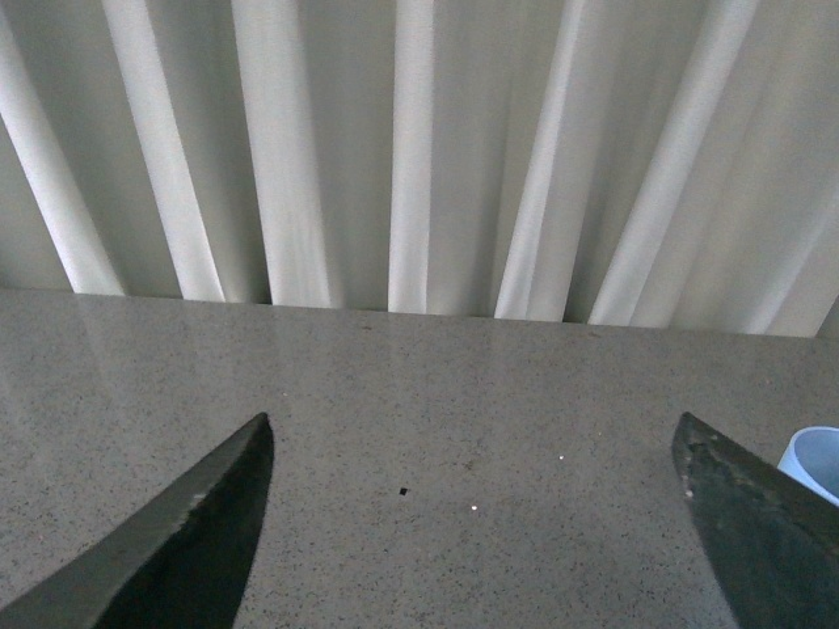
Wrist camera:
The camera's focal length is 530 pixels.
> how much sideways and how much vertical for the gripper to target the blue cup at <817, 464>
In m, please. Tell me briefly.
0.274 metres to the right and 0.202 metres down should do it.
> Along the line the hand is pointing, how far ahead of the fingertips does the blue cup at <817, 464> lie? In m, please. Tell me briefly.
0.190 metres more.
